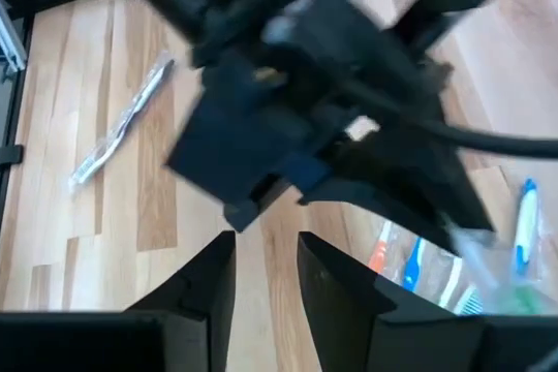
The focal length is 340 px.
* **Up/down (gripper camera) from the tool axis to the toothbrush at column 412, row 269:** down
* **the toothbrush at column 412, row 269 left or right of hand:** right
